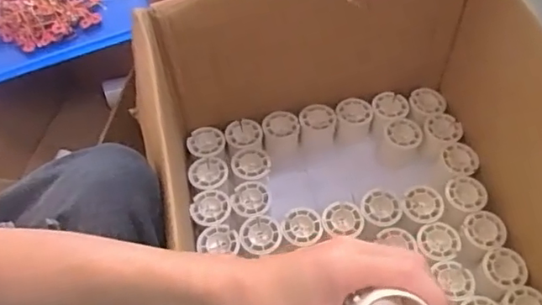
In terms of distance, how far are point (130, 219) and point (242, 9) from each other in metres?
0.328

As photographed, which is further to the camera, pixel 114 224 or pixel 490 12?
pixel 490 12

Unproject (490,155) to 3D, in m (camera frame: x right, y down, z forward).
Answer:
(0.310, 0.005, 0.771)

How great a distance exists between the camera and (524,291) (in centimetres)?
65.8

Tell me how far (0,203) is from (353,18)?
18.41 inches

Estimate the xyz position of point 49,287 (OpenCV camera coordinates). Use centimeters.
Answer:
(-15.5, 9.5, 38.3)

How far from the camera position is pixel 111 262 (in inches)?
15.01

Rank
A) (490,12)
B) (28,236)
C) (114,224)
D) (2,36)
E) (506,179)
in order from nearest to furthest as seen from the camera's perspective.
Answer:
(28,236) → (114,224) → (490,12) → (506,179) → (2,36)

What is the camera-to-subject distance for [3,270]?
0.382 meters

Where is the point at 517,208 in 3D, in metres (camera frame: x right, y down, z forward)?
(0.345, 0.079, 0.759)

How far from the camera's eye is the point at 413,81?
81.7 centimetres

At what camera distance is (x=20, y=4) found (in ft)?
3.002

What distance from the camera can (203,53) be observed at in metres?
0.721

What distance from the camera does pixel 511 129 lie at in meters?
0.746

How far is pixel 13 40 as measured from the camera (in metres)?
0.894

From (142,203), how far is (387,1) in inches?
16.41

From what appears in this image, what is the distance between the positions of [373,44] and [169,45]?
27.1 cm

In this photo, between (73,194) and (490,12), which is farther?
(490,12)

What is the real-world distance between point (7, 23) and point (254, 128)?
0.444m

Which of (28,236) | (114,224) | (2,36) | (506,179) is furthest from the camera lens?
(2,36)

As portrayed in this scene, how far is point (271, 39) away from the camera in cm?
72.4

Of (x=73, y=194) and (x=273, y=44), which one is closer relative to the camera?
(x=73, y=194)

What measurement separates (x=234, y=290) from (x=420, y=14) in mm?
495
